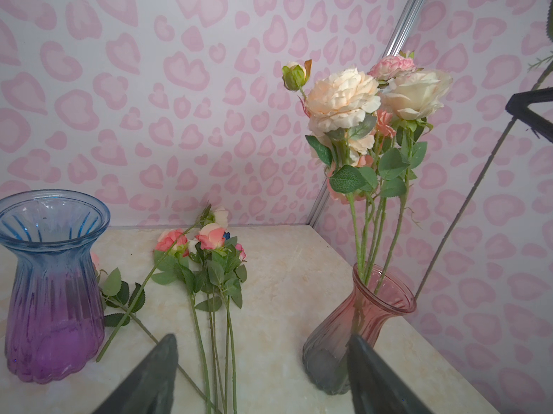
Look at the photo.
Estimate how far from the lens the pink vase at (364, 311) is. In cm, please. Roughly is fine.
Its depth is about 36 cm.
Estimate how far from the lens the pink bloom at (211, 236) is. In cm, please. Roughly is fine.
Its depth is about 56 cm.
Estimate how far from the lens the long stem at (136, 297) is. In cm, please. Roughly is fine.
Its depth is about 42 cm.
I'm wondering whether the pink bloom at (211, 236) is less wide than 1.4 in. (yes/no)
No
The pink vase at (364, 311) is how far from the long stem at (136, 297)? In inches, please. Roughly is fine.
That's roughly 15 in.
